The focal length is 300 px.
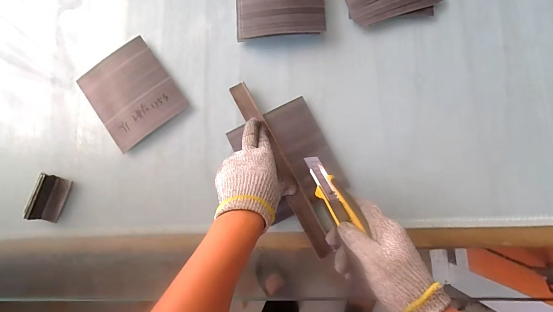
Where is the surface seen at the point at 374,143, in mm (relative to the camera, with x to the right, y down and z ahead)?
(152, -19, 472)

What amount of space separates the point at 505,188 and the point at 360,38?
0.308m

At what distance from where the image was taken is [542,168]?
17.00 inches

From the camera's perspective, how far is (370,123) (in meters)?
0.478

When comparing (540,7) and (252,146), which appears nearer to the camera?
(252,146)

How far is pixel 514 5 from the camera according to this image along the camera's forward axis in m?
0.477

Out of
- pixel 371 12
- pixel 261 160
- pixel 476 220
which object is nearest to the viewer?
pixel 261 160

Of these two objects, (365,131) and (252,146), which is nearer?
(252,146)

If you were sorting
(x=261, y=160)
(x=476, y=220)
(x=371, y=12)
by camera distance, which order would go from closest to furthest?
(x=261, y=160)
(x=476, y=220)
(x=371, y=12)

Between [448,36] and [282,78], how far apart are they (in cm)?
27.0

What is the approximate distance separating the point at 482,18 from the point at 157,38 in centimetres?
53.1

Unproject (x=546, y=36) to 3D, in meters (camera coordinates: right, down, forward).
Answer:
(0.417, -0.185, 0.469)

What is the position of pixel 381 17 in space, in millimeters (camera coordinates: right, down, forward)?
(164, -216, 476)

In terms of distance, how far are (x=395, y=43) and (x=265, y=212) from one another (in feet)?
1.124

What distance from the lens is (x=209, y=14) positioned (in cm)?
52.0

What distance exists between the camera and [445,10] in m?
0.484

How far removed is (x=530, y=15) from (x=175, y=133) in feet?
1.923

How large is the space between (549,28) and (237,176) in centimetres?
52.9

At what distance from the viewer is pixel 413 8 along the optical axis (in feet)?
1.555

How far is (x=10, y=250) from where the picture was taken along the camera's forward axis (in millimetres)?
455

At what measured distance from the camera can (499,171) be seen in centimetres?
44.2

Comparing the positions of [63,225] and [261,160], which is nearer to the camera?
[261,160]

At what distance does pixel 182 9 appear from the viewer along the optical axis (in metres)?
0.526
